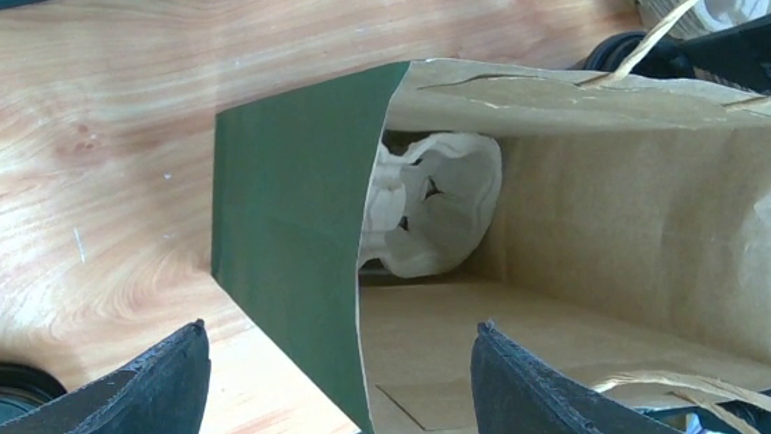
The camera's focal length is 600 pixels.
Straight-line range from the fingertips to the paper bag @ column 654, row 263: 9.4 inches.
